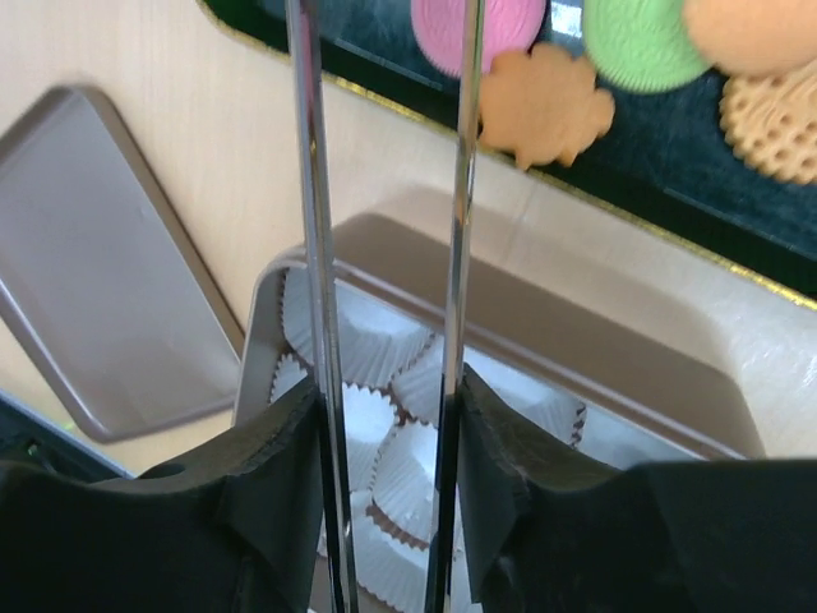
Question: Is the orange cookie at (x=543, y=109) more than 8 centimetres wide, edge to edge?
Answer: nope

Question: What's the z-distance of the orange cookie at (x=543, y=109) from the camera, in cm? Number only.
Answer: 14.9

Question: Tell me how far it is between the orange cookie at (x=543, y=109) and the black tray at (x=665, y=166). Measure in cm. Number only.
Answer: 4.6

